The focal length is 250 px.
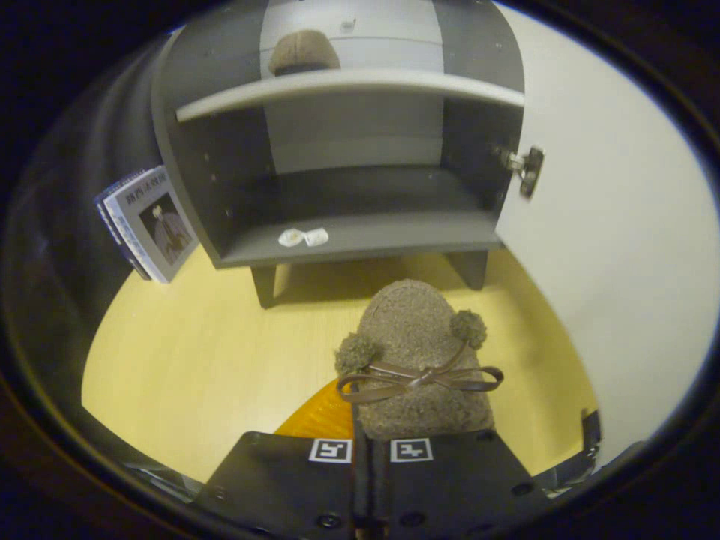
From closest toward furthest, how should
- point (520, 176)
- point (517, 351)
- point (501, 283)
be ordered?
1. point (520, 176)
2. point (517, 351)
3. point (501, 283)

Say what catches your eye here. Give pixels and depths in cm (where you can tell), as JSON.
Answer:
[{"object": "pale yellow wooden floor", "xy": [184, 359], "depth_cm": 28.1}, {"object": "dark grey open shoe cabinet", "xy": [335, 187], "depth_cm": 39.2}, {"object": "ribbon bow", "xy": [421, 380]}]

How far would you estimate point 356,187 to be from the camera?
0.390 metres

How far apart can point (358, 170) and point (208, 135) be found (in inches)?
11.98

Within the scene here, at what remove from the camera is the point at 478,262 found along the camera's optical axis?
32.8 cm

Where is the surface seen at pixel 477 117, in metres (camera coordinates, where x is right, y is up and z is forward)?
(0.157, 0.247, 0.248)

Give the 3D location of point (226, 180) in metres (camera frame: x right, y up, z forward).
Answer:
(-0.177, 0.137, 0.271)

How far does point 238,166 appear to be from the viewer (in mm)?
297

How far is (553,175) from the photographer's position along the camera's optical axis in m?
0.141

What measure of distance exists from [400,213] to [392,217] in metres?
0.016

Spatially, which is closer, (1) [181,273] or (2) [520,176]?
(2) [520,176]

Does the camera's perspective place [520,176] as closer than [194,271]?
Yes

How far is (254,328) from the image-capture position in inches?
12.87

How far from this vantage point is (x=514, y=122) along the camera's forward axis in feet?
0.565

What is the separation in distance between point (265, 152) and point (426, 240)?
36.0cm

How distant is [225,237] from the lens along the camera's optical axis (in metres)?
0.275

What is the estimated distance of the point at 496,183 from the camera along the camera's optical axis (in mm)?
260

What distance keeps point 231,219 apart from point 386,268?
0.256 m
